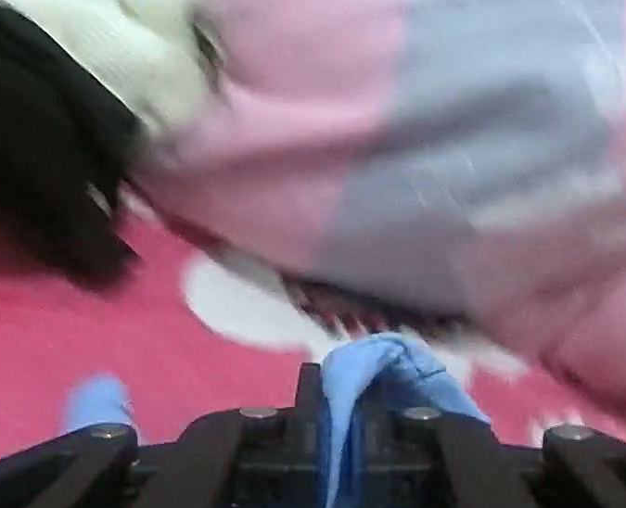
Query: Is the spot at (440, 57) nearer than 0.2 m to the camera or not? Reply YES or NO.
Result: NO
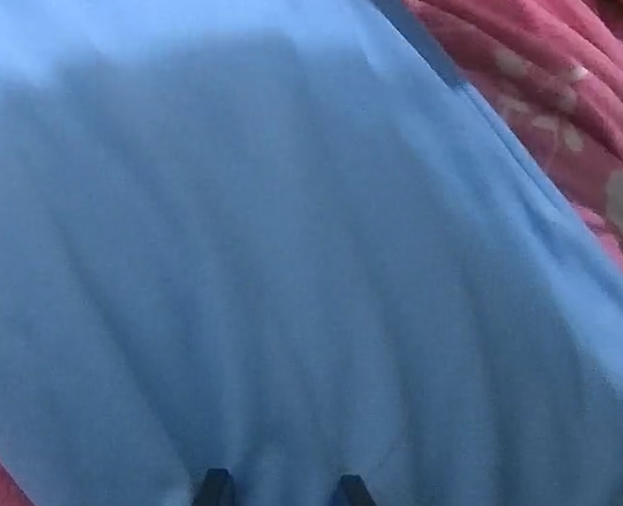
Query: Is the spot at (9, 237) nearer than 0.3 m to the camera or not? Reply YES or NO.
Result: YES
